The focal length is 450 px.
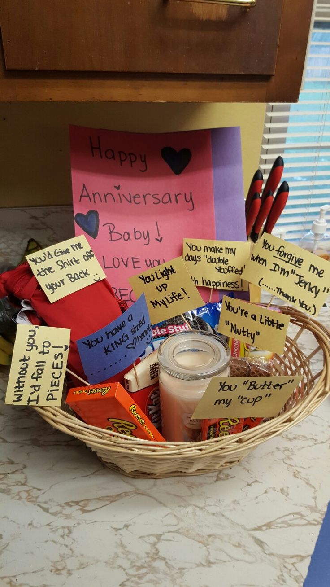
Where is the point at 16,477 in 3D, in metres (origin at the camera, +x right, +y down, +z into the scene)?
(-0.21, 0.26, 0.63)

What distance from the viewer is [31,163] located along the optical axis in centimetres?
87

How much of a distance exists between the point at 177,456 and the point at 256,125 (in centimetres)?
72

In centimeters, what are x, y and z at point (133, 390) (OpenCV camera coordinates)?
(-4, 14, 63)

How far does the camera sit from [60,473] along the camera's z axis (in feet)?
2.10

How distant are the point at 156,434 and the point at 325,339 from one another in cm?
30

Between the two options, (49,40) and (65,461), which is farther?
(65,461)

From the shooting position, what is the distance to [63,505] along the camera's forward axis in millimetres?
593

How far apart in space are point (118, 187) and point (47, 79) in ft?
0.92

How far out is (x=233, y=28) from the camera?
0.53m

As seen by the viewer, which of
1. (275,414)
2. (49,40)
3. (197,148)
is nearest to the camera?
(49,40)

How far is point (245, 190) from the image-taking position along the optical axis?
1.03m

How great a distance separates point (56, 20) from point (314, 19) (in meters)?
0.68

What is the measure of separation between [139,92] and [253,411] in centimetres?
42

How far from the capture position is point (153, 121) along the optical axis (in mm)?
896

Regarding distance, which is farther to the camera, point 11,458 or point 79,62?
point 11,458

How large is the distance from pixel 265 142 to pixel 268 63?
0.48m

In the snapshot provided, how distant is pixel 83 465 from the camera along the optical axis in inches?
25.6

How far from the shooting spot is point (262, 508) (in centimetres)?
59

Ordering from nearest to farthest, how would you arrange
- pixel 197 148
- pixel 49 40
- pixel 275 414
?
pixel 49 40 < pixel 275 414 < pixel 197 148

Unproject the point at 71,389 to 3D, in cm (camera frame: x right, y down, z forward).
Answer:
(-12, 13, 59)

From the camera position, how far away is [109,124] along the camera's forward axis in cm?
88

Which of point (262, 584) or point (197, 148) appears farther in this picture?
point (197, 148)
